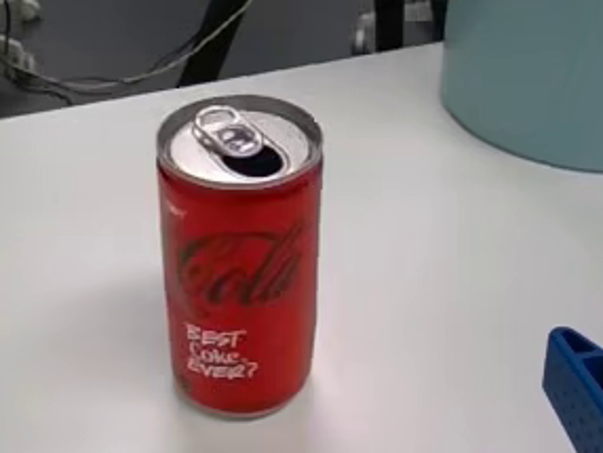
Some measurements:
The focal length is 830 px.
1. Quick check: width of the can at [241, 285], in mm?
49
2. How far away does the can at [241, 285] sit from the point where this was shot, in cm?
25.3
